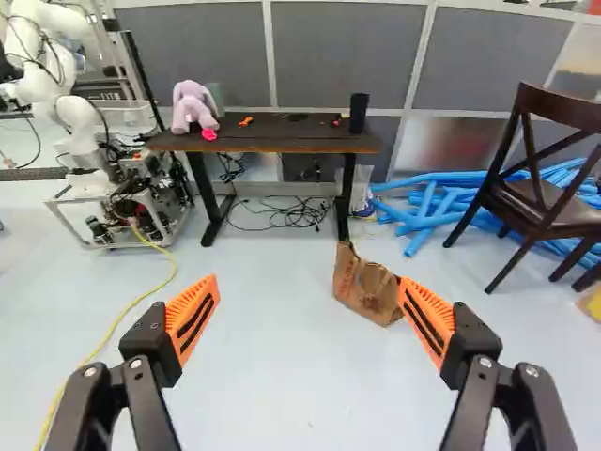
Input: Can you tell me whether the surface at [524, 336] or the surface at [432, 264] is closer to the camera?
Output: The surface at [524, 336]
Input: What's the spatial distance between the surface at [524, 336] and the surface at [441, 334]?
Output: Approx. 4.3 ft
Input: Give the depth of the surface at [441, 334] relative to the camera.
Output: Approx. 0.4 ft
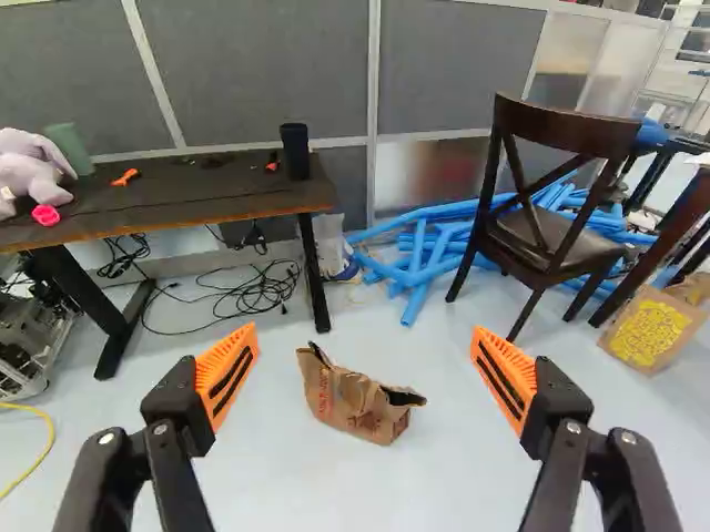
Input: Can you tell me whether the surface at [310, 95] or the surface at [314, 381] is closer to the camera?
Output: The surface at [314, 381]
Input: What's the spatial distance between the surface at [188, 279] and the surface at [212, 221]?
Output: Approx. 3.2 ft
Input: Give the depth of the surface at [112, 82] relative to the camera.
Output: Approx. 3.2 ft
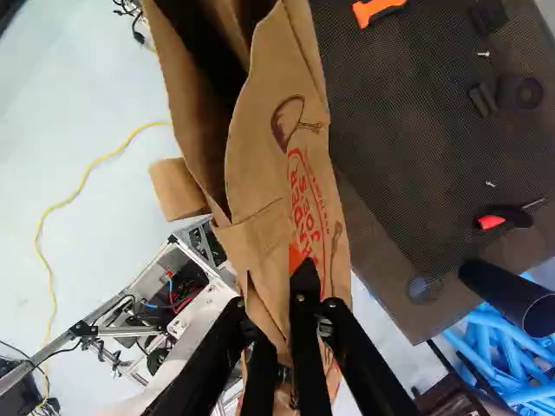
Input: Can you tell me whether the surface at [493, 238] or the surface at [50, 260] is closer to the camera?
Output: The surface at [493, 238]
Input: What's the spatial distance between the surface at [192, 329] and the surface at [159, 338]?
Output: Approx. 0.8 ft
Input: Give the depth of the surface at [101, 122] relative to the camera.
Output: Approx. 3.5 ft
